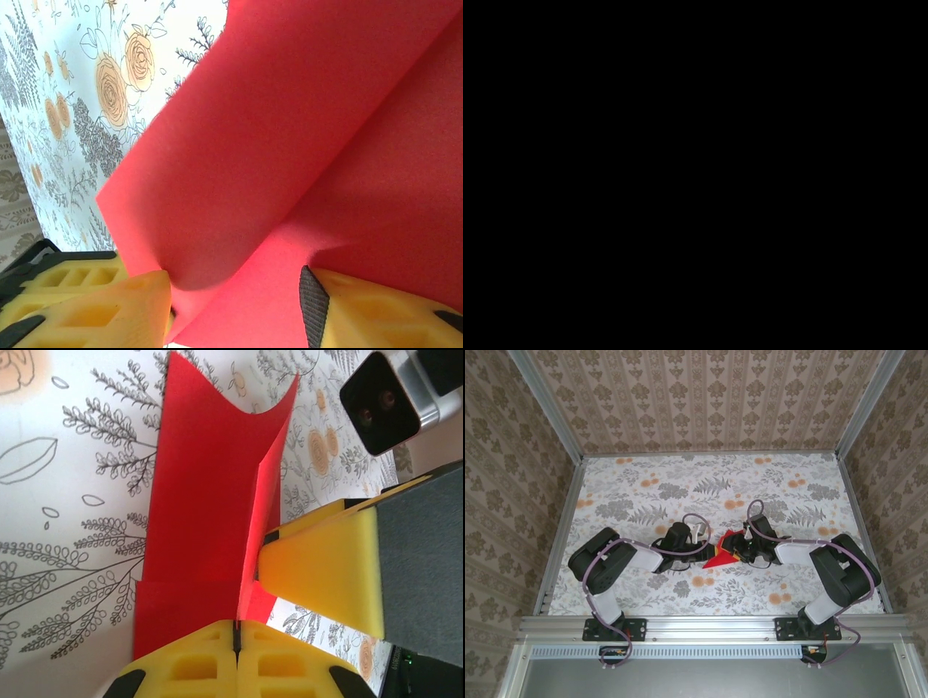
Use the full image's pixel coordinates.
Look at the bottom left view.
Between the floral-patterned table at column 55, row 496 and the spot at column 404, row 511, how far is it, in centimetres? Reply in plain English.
The distance from the spot at column 404, row 511 to the floral-patterned table at column 55, row 496 is 9.8 cm.
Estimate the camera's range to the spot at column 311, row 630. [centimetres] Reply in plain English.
The spot at column 311, row 630 is at a depth of 20.0 cm.
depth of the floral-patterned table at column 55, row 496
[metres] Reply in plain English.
The distance between the lens and the floral-patterned table at column 55, row 496 is 0.085 m.
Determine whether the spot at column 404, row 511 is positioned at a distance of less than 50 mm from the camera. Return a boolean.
false
